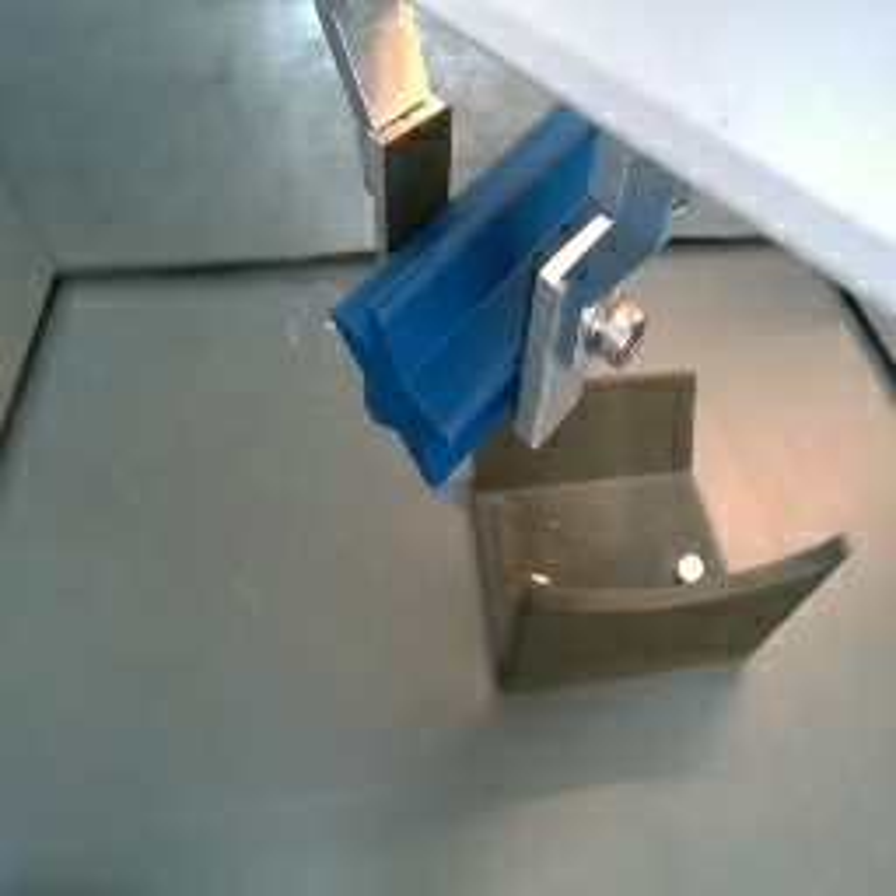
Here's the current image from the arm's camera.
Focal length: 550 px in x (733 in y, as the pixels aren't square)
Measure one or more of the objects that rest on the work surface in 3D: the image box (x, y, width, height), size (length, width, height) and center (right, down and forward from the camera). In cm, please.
- brown curved bracket: [476, 374, 371, 316]; [11.8, 10.4, 6.8]; [7.7, 1.8, 25.3] cm

